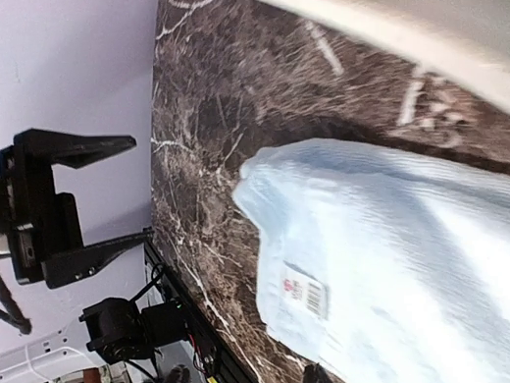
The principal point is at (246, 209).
Camera-frame coordinates of the sewn label (x right, y down, z forward), in centimetres? (3.9, 5.5, 23.2)
